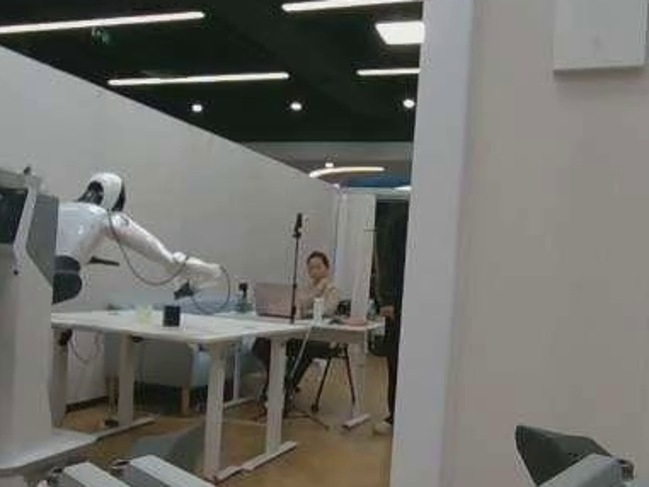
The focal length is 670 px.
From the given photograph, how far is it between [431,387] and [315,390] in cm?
514.1

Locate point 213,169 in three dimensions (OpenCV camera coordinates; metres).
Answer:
(-0.952, -0.631, 5.811)

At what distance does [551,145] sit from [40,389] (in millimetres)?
2342

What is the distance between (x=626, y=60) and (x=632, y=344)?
281 millimetres

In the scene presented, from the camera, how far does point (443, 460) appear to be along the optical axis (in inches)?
27.78

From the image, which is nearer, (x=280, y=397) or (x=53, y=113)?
(x=280, y=397)

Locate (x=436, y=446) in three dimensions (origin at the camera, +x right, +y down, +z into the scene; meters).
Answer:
(0.120, 0.218, 0.702)

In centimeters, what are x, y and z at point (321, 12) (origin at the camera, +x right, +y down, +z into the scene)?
(-3.4, -234.5, 696.4)

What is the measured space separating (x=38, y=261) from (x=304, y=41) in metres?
4.97

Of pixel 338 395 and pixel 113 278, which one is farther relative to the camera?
pixel 338 395

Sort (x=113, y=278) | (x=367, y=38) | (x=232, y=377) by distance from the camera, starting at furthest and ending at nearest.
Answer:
(x=367, y=38), (x=232, y=377), (x=113, y=278)

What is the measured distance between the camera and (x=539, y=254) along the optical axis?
27.26 inches

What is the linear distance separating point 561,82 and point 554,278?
201 mm

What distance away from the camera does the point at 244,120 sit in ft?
23.52

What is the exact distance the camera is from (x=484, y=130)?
71.9cm

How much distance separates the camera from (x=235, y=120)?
23.612 feet

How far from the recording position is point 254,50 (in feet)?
23.19

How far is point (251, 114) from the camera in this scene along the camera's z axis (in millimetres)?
7141

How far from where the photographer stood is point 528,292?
0.69 metres

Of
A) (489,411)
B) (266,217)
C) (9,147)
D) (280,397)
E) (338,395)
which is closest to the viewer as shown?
(489,411)

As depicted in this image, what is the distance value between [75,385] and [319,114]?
12.471 ft

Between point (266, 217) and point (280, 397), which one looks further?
point (266, 217)

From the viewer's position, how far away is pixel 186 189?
5.48 metres
